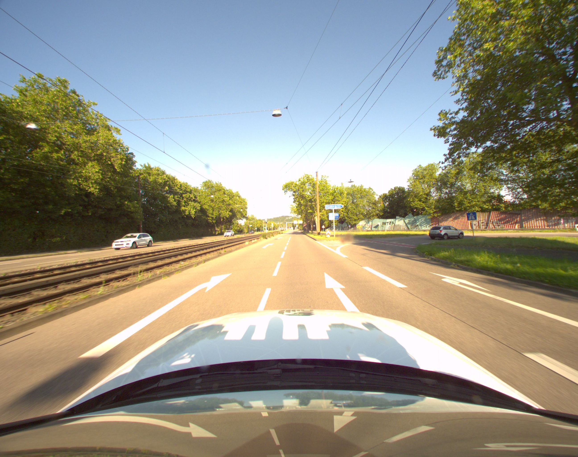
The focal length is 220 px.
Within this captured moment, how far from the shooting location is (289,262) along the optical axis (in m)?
9.99

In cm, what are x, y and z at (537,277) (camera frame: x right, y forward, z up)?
(653, 578, -133)

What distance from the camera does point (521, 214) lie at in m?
42.2

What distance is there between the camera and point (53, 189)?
22.1 meters

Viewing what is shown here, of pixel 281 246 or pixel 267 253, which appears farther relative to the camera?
pixel 281 246

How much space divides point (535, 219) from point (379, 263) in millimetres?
51845

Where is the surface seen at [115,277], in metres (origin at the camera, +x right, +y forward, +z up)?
(-5.52, 6.72, -1.55)

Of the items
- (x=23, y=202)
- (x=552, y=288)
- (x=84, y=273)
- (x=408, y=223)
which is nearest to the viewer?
(x=552, y=288)

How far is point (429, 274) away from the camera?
23.5 feet

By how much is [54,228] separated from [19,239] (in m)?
3.31

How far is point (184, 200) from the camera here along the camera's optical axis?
51631mm

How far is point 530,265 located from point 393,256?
18.3 feet

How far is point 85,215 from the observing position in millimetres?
25749

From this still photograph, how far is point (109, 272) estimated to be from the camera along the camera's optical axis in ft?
27.4

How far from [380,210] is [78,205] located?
75642 millimetres

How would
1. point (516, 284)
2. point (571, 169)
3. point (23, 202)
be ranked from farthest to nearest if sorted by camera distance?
point (23, 202)
point (571, 169)
point (516, 284)

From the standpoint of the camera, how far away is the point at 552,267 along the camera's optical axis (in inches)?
237

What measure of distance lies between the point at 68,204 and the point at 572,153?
4494 centimetres

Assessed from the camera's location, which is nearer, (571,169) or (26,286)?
(26,286)

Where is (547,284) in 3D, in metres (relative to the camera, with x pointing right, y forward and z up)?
(6.38, 5.43, -1.41)

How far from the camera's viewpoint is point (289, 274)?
7.42m

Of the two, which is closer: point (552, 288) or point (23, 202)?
point (552, 288)

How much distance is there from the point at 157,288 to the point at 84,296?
4.64 feet
